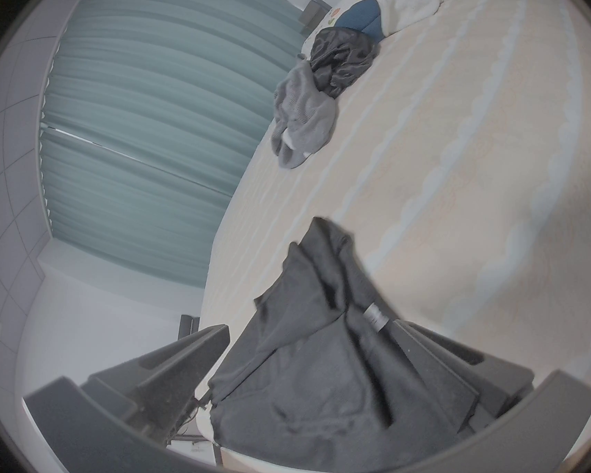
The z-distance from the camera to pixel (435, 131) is 4.5 inches.
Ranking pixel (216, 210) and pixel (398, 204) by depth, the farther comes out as pixel (216, 210).
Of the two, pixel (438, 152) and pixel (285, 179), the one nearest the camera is pixel (438, 152).
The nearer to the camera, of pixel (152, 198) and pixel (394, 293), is pixel (394, 293).
